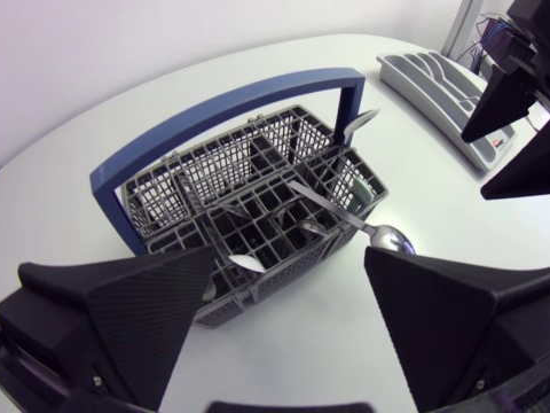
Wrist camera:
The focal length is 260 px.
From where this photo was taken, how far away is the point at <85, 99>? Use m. Depth: 0.440 m.
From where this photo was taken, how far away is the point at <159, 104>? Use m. Depth: 0.455 m.
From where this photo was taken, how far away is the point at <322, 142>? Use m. Depth: 0.264 m.
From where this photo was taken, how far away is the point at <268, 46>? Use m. Depth: 0.587 m.
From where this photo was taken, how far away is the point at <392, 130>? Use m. Depth: 0.444 m.
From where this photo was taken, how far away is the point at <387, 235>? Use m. Depth: 0.176 m.
